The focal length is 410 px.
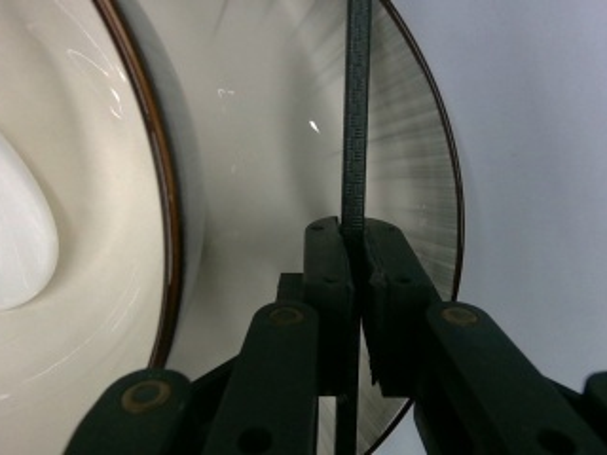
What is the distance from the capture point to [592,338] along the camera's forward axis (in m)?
0.147

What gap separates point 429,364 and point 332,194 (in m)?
0.057

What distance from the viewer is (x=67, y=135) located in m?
0.100

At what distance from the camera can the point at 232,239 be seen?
0.121 metres

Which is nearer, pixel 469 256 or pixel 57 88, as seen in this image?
pixel 57 88

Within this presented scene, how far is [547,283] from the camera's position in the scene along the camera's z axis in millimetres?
140

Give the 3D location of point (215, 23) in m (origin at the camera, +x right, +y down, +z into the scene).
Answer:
(-0.022, -0.050, 0.102)

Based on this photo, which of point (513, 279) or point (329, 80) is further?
point (513, 279)

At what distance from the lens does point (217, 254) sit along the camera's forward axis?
12.2 cm

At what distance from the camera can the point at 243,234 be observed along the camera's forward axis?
0.121 metres

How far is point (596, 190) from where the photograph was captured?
0.132 metres

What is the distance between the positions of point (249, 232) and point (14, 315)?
6.7cm

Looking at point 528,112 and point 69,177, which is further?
point 528,112

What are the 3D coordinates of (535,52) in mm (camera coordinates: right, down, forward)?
(69, -52, 120)

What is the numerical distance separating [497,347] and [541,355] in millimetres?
108

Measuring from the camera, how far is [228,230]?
12.0 cm

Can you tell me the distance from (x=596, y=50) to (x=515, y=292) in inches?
3.14

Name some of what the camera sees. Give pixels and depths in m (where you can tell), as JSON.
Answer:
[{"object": "chopstick", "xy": [355, 114], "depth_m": 0.082}, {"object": "plate", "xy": [416, 162]}]
